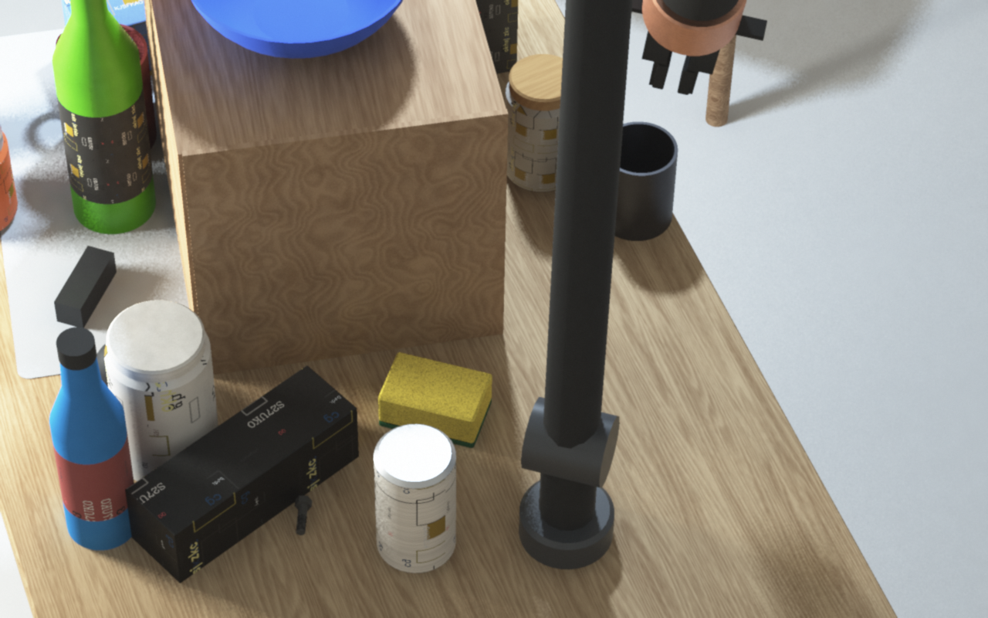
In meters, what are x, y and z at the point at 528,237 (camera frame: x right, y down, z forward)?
(0.031, -0.065, 2.578)

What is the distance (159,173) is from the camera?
8.611 feet

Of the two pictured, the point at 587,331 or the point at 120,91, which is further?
the point at 120,91

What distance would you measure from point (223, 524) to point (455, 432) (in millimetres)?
222

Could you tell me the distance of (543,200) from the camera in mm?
2609

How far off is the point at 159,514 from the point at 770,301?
1.225 m

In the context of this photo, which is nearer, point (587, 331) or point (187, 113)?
point (587, 331)

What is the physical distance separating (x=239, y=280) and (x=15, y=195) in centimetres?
30.4

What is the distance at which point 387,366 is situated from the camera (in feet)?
8.116

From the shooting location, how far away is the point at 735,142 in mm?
3509

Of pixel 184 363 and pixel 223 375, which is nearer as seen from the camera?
pixel 184 363

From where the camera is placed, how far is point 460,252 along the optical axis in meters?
2.407

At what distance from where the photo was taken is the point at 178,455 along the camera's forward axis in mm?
2320

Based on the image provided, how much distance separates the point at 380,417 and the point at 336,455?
6.2cm

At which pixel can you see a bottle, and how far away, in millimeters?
(90,447), 2236 millimeters

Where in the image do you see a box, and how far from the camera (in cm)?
[242, 473], 230.8 cm

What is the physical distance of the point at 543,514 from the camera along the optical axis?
2.316 metres

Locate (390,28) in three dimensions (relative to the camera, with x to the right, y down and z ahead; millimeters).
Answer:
(-87, -235, 2360)

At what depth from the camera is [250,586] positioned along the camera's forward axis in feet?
7.597
